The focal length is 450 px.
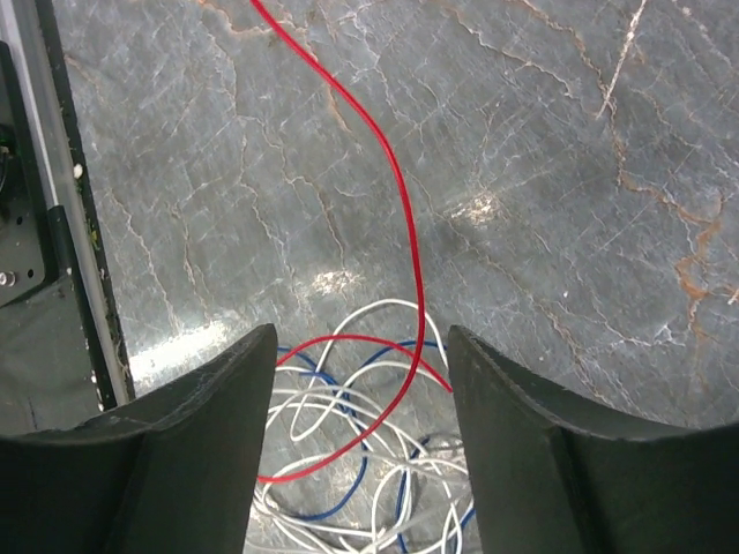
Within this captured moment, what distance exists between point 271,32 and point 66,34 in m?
0.18

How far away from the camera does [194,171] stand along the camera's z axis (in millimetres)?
268

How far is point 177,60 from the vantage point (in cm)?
27.8

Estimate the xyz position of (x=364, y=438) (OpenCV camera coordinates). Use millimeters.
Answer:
(-2, 78, 220)

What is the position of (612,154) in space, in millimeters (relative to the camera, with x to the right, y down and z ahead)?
(102, -51, 186)

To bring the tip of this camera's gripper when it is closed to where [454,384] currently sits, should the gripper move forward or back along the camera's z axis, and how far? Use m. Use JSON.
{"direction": "back", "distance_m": 0.053}

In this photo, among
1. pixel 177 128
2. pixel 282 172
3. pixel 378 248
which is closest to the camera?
pixel 378 248

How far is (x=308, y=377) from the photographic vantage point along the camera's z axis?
0.760 feet

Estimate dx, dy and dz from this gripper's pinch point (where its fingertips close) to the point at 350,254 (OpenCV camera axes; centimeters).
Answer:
(-0.7, -3.3, 7.9)

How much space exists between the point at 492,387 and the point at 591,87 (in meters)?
0.16

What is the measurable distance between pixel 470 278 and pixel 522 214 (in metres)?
0.04

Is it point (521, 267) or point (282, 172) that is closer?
point (521, 267)

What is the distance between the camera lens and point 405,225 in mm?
218

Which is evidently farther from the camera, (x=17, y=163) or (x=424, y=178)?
(x=17, y=163)

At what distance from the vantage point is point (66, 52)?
0.32 metres

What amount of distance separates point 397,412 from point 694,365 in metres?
0.12

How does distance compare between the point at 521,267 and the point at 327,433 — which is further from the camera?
the point at 327,433

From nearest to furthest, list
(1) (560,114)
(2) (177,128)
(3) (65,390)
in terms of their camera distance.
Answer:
(1) (560,114)
(2) (177,128)
(3) (65,390)

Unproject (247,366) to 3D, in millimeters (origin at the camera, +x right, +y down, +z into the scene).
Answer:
(-28, 21, 107)

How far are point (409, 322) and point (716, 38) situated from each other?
168 millimetres

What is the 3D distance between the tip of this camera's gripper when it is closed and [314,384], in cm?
9.2

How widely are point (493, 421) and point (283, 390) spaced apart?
0.175 feet

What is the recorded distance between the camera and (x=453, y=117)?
0.21 m

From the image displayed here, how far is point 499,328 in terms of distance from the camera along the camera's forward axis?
0.20 m

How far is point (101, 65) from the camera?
30.4cm

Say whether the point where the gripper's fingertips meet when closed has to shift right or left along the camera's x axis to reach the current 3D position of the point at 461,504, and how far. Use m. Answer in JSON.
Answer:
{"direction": "right", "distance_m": 0.020}

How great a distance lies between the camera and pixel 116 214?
0.957ft
